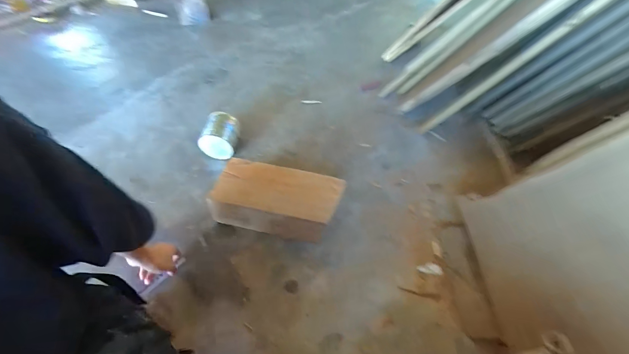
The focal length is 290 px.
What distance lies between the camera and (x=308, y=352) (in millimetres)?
596

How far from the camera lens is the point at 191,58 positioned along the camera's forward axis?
1.32 metres

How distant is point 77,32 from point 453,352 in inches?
80.14

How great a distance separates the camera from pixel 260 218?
0.72 metres

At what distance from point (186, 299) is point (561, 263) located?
2.477 ft

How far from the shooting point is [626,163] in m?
0.46

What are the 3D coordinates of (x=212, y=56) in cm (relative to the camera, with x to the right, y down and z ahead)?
(-47.8, -56.4, 135.7)

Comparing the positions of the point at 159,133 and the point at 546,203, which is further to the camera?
the point at 159,133

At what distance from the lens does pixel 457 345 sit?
0.61 meters

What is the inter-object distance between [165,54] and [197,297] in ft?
3.85

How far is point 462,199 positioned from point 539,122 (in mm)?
385

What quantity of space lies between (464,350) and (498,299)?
0.440 ft

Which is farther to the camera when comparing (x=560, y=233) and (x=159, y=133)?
(x=159, y=133)

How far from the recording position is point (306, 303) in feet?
2.17

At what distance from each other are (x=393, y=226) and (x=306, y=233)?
0.803 feet

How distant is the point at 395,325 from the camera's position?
2.036ft

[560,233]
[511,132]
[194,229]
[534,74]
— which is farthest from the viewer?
[511,132]

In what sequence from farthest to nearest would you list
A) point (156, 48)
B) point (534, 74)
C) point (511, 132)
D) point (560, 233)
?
point (156, 48), point (511, 132), point (534, 74), point (560, 233)

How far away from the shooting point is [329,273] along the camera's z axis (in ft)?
2.33

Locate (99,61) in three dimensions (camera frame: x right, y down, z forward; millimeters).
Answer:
(-995, -534, 1345)

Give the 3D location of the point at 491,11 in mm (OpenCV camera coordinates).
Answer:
(513, -480, 835)

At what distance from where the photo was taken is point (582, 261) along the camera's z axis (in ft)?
1.62

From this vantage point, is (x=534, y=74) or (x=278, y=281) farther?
(x=534, y=74)
